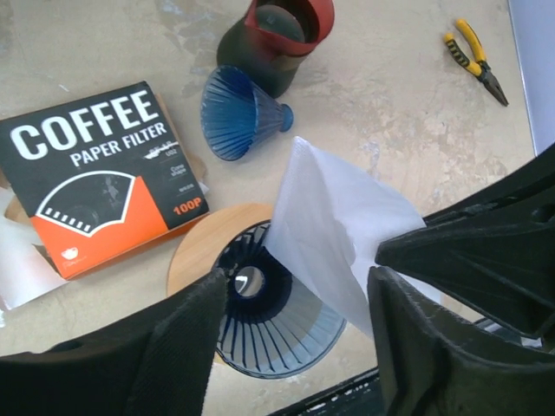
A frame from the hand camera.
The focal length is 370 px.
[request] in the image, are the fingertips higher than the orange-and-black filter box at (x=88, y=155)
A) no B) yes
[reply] A
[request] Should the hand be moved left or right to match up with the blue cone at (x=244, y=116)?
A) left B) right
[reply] A
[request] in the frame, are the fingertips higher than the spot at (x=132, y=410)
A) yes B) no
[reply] A
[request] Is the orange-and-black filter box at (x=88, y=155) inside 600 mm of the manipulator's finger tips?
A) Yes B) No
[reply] A
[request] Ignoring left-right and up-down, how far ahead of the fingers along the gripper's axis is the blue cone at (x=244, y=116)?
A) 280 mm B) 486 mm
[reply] A
